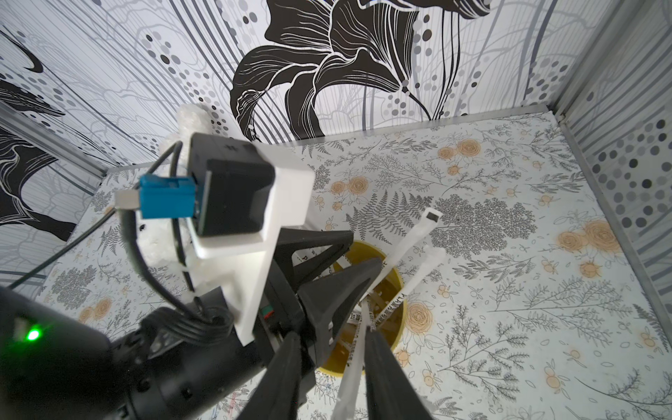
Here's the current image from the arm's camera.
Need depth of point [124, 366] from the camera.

Depth: 0.106 metres.

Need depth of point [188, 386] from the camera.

Depth: 0.115 metres.

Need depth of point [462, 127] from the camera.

Depth: 0.463 metres.

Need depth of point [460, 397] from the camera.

Depth: 0.290 metres.

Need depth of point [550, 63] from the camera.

Depth: 0.404 metres.

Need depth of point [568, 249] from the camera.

Depth: 0.331 metres.

